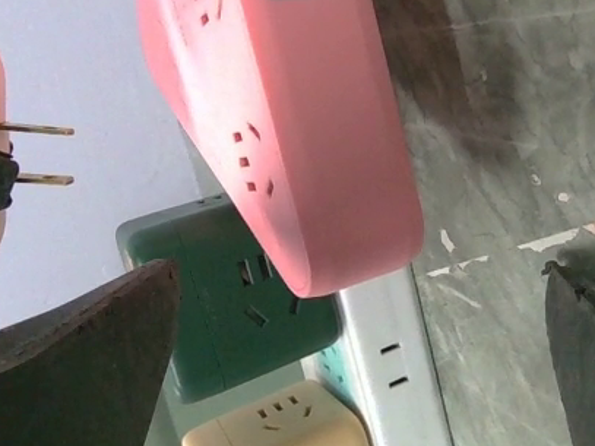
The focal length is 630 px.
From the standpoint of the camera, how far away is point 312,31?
0.426 feet

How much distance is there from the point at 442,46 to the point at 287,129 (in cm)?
5.8

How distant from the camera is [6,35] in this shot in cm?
63.1

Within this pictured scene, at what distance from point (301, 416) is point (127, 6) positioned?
54.4 cm

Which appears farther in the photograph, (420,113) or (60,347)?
(420,113)

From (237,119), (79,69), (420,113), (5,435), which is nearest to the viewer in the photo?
(5,435)

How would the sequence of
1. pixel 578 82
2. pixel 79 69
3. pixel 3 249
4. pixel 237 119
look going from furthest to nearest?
pixel 79 69
pixel 3 249
pixel 237 119
pixel 578 82

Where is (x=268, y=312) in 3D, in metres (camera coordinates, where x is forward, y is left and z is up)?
(0.204, 0.008, -0.028)

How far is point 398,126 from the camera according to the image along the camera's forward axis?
136mm

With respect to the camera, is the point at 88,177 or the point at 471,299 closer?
the point at 471,299

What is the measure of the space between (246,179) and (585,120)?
81 millimetres

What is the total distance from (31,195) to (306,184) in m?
0.532

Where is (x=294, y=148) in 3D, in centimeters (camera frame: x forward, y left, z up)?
(13.2, 0.0, 1.6)

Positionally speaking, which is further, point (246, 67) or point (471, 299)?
point (471, 299)

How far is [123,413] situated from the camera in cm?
12.3

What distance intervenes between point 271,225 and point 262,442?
0.108 m

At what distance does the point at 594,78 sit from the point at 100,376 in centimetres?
10.6

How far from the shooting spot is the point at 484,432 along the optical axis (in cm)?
20.8

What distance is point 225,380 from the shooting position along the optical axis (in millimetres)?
200

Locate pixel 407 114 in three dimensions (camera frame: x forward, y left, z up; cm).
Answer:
(19.4, -3.5, 3.4)

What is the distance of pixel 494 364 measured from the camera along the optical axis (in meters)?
0.188

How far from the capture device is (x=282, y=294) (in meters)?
0.206

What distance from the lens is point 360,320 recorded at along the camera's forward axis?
0.210 m
